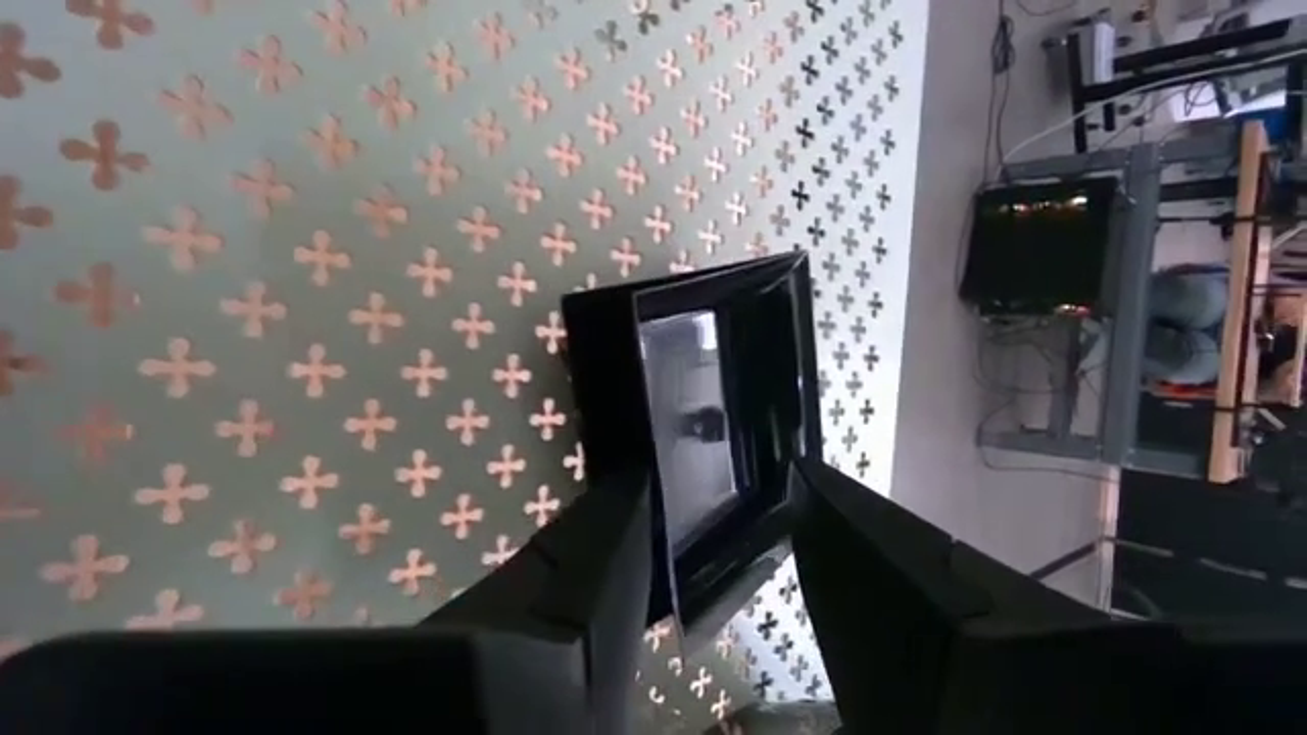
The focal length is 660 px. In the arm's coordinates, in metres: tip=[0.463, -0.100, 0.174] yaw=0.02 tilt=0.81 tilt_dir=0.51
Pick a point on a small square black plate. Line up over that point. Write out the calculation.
Small square black plate: pixel (705, 411)
Spot straight below the gripper: (612, 460)
Gap right in the image ≈ 0.024 m
Gap up in the image ≈ 0.009 m
Image right, in the arm's axes = (cos(yaw), sin(yaw)) = (cos(0.02), sin(0.02)) = (1.000, 0.020)
Image up, in the arm's axes = (-sin(yaw), cos(yaw)) = (-0.020, 1.000)
Move = gap right · image right + gap up · image up = 0.024 · (1.000, 0.020) + 0.009 · (-0.020, 1.000) = (0.024, 0.009) m
New position = tip + move = (0.463, -0.100) + (0.024, 0.009) = (0.487, -0.091) m
Distance to move = √(0.024² + 0.009²) = 0.026 m
Lined up before the move (within 0.02 m)? 0.026 ≥ 0.02, so no
